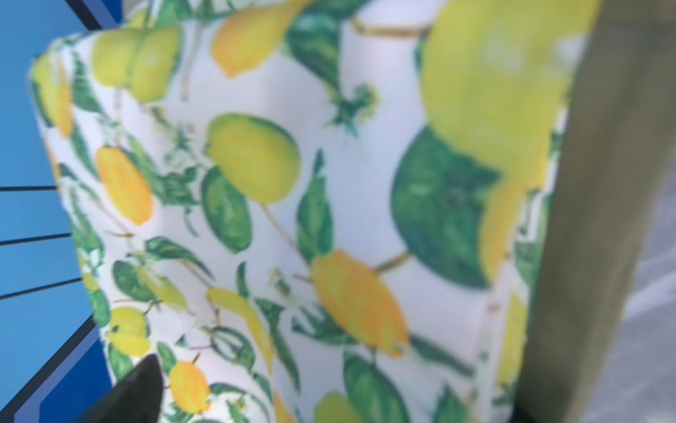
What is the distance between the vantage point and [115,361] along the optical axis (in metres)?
0.14

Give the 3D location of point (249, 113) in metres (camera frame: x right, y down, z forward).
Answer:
(-0.018, -0.018, 0.059)

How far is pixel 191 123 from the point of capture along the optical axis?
6.6 cm

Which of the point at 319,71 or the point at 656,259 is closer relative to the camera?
the point at 319,71

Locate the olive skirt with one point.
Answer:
[612,166]

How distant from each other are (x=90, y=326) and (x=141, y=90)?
0.28 m

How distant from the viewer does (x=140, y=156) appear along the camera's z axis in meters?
0.08

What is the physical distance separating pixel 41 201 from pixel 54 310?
85 millimetres

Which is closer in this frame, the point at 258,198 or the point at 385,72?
the point at 385,72

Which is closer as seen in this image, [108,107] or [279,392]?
[108,107]

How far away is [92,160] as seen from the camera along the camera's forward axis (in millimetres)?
88

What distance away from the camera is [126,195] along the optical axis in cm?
8.9

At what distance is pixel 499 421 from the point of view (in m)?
0.07

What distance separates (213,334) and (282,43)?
9.8 cm

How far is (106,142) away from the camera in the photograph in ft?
0.27

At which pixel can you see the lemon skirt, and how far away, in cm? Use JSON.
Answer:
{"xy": [303, 166], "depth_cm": 5.8}

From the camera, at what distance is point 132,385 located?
77 millimetres

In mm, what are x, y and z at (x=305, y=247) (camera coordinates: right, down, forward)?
(-7, 7, 66)
